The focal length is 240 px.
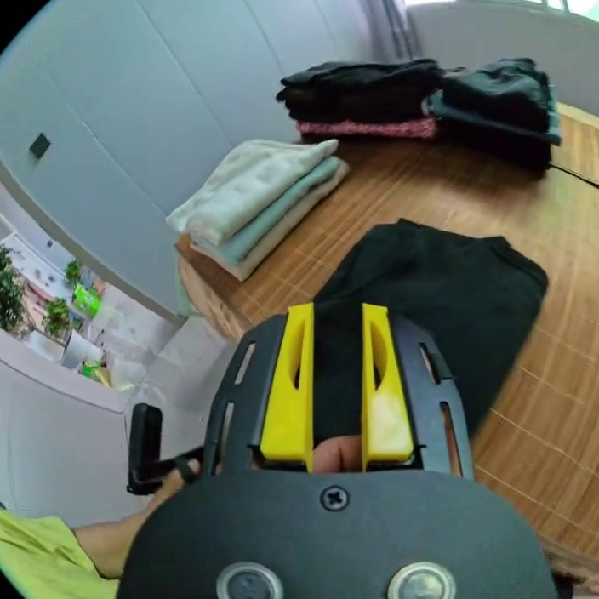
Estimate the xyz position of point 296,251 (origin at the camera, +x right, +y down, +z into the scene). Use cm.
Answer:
(-0.9, -11.3, 55.7)

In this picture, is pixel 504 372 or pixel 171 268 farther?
pixel 171 268

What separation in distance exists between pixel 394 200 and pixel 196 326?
1.640 meters

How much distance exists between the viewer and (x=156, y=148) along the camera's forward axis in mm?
1142

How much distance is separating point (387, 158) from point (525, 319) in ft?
1.971

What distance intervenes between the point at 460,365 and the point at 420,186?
0.453 m

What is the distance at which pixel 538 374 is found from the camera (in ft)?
0.669

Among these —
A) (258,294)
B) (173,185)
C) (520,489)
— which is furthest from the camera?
(173,185)

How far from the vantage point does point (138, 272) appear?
1.395 metres

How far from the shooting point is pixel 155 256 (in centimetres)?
143.5

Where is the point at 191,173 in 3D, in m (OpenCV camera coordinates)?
(-0.704, -0.793, 1.352)

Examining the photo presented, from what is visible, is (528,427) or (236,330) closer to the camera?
(528,427)

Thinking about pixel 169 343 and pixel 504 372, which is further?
pixel 169 343

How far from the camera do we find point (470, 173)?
0.455m

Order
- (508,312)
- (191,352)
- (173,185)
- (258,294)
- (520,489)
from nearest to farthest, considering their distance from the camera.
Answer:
(520,489) < (508,312) < (258,294) < (173,185) < (191,352)

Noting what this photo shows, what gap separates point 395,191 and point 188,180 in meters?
1.351

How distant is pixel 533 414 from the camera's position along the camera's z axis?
0.183 meters

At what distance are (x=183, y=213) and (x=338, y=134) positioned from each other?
63.3cm

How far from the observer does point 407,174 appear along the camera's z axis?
0.543 m

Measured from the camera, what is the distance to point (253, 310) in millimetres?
514

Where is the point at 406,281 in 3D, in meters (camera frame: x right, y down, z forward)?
(0.164, -0.031, 0.344)

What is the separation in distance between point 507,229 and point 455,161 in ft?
0.965

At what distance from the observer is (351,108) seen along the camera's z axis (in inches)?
25.83
